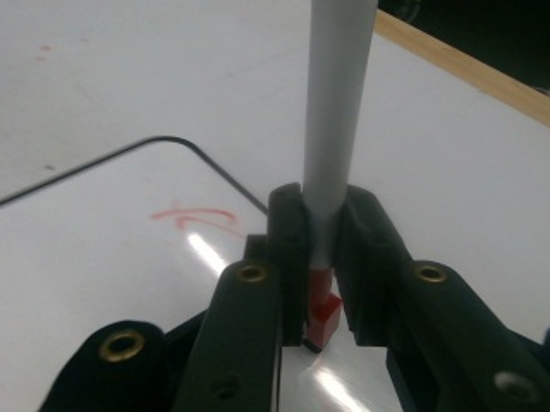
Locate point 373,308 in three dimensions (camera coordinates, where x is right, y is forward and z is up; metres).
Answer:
(0.021, 0.077, -0.021)

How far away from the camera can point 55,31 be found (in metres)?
0.249

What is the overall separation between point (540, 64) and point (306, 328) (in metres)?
1.586

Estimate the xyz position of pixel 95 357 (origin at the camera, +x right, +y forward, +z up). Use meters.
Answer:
(-0.027, 0.057, -0.023)

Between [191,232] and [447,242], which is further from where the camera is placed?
[447,242]

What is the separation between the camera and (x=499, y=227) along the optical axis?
0.192 meters

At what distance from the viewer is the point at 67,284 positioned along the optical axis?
0.453 feet

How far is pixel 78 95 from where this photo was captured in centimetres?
21.2

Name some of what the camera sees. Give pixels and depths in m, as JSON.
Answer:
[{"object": "short red scribble", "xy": [198, 215], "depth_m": 0.166}, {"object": "white marker", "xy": [337, 110], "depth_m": 0.074}]

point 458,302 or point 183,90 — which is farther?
point 183,90

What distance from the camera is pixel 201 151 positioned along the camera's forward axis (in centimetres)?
19.3

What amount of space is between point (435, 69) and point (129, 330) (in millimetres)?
308

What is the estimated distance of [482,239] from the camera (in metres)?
0.184

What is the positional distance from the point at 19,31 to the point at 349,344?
273 millimetres

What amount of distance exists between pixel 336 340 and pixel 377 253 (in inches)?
2.89

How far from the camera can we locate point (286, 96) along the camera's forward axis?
0.788 ft

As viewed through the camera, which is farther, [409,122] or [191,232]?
[409,122]

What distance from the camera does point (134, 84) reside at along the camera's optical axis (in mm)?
225
